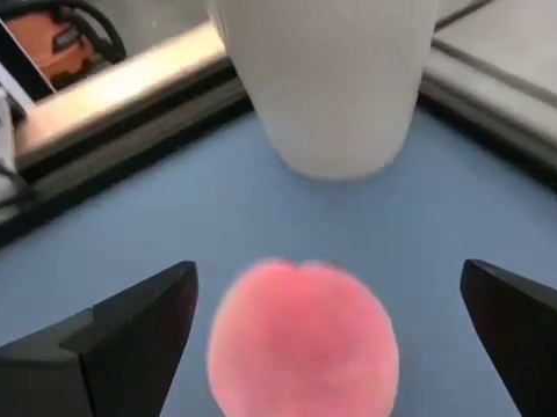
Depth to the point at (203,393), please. 17.1 cm
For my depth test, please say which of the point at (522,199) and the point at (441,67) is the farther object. The point at (441,67)
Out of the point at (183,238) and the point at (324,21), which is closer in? The point at (324,21)
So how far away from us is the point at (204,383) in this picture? 17.3 cm
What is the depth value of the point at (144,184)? 25.7 cm
